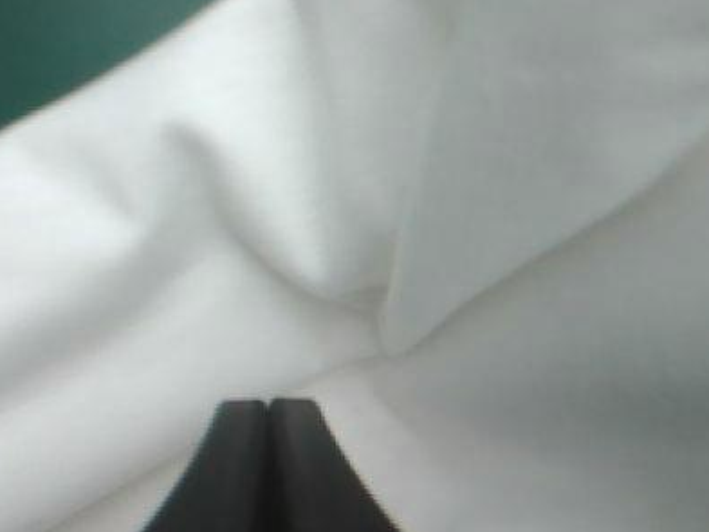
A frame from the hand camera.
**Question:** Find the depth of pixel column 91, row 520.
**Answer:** 18.7 centimeters

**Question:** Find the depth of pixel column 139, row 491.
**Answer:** 18.8 centimeters

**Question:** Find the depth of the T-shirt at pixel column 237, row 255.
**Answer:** 18.4 centimeters

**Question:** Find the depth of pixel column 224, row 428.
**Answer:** 10.5 centimeters

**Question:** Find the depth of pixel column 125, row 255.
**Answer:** 17.7 centimeters

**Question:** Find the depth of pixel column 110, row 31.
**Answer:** 17.5 centimeters

